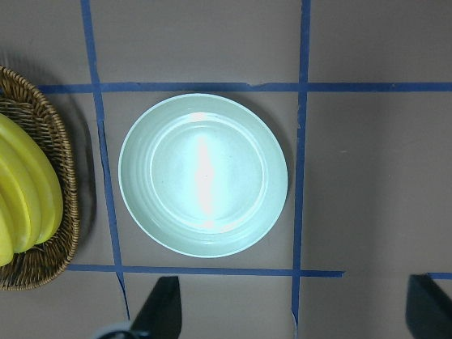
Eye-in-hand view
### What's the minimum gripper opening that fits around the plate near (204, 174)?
Somewhere near 196 mm.

